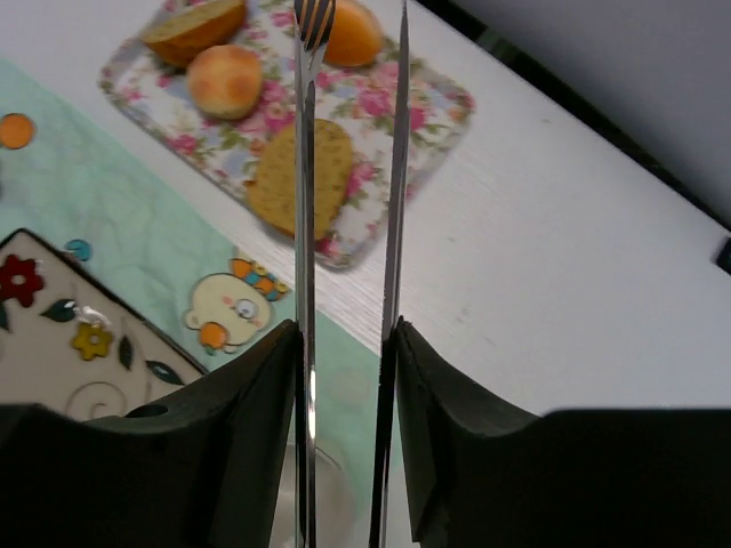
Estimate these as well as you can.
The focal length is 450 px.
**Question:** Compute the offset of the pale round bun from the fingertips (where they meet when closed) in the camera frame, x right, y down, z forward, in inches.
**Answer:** [-4.5, -7.6, 9.1]

